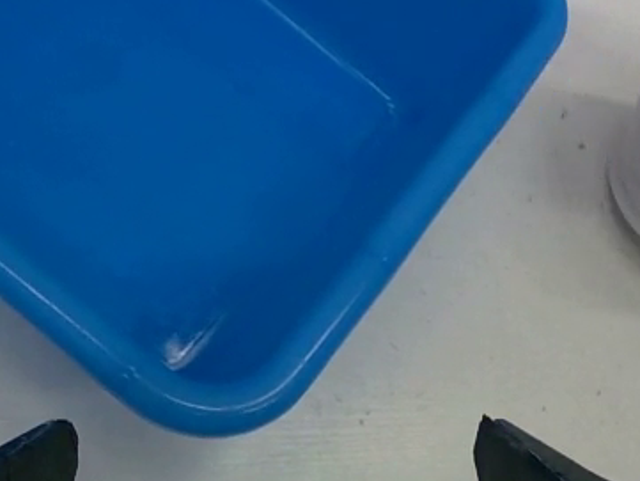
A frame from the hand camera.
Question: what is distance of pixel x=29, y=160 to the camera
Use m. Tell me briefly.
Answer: Depth: 0.375 m.

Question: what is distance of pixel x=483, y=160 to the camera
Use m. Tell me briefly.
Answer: Depth: 0.471 m.

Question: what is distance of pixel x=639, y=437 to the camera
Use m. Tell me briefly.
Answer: Depth: 0.419 m.

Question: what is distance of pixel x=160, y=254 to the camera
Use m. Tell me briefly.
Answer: Depth: 0.376 m.

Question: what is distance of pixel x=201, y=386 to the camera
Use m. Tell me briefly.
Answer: Depth: 0.233 m.

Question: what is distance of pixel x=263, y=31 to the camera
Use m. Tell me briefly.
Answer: Depth: 0.458 m.

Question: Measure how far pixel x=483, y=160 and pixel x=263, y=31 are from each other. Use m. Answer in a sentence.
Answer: The distance is about 0.167 m.

